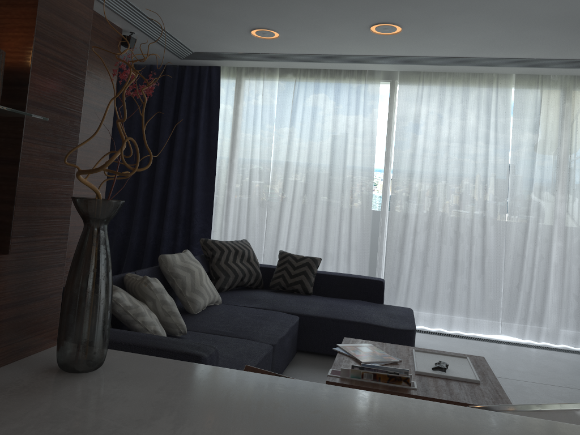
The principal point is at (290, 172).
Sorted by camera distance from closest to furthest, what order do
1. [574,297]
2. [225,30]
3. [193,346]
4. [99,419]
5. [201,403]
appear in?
1. [99,419]
2. [201,403]
3. [193,346]
4. [225,30]
5. [574,297]

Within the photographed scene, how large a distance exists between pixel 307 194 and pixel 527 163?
2.18 metres

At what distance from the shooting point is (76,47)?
112 centimetres

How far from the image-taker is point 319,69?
537 centimetres

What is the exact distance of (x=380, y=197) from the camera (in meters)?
5.26

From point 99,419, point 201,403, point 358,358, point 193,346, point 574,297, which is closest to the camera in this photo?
point 99,419

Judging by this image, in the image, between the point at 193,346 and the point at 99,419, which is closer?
the point at 99,419

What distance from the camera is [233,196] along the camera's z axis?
5494mm

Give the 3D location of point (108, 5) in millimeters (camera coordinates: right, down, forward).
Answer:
(-1435, -1320, 3956)

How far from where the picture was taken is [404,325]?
12.1 feet

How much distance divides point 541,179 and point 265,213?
9.05ft

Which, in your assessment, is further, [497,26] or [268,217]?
[268,217]

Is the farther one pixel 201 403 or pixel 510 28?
pixel 510 28

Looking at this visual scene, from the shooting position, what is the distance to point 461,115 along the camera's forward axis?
497cm

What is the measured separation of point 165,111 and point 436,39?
3.04 m

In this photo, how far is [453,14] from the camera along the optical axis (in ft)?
11.7

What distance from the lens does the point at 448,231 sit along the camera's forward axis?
16.3 ft

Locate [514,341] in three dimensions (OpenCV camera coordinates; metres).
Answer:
(2.11, 1.59, 4.71)

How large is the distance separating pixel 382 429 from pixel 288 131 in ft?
15.4

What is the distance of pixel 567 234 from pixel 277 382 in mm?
4548

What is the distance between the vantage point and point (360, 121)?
5.28 meters

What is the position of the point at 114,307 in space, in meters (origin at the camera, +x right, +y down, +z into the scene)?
(-0.85, 0.65, 2.43)

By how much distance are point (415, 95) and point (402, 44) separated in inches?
37.6
